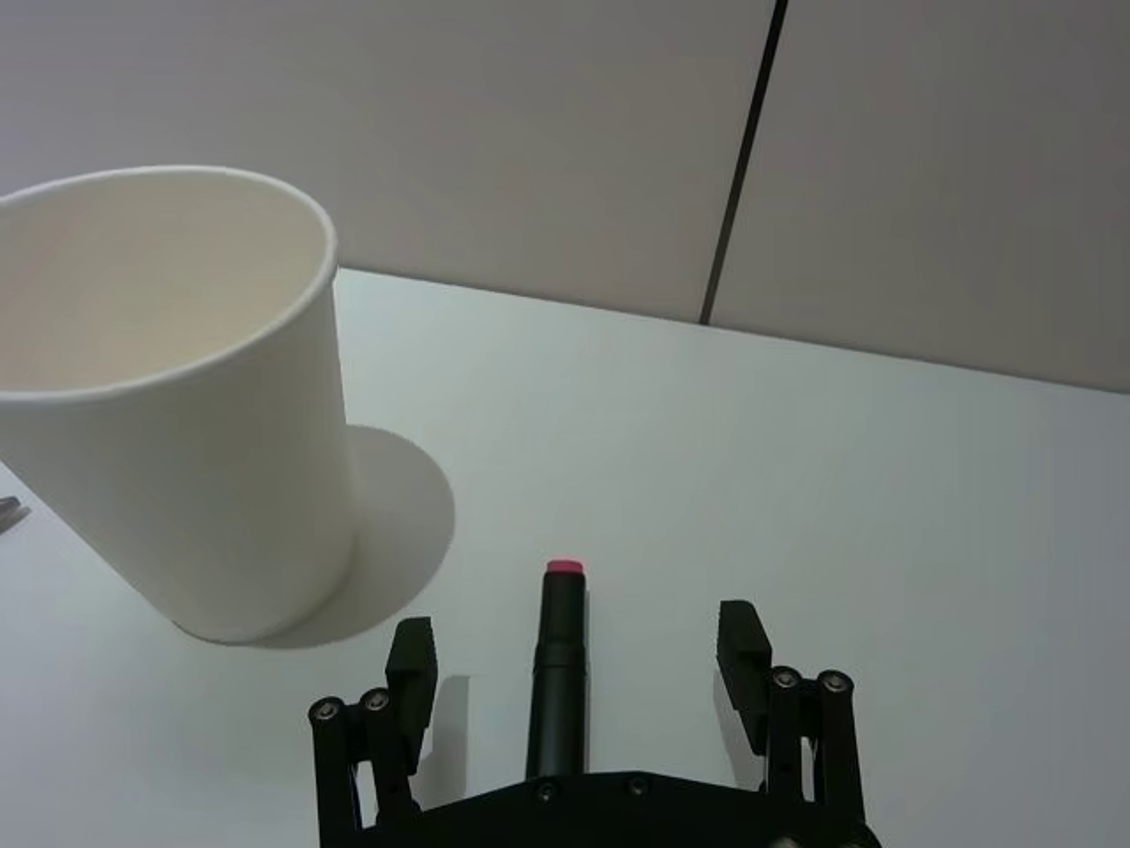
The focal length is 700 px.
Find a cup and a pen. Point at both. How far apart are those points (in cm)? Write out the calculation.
Cup: at (196, 408), depth ≈ 15.0 cm
Pen: at (564, 628), depth ≈ 20.7 cm
Difference in the image plane ≈ 10.3 cm
Depth difference = 20.7 − 15.0 = 5.7 cm
Straight-line distance = √(difference in the image plane² + depth difference²) = √(10.3² + 5.7²) = 11.8 cm
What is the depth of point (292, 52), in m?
0.291
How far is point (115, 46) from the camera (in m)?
0.304
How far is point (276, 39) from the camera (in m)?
0.288
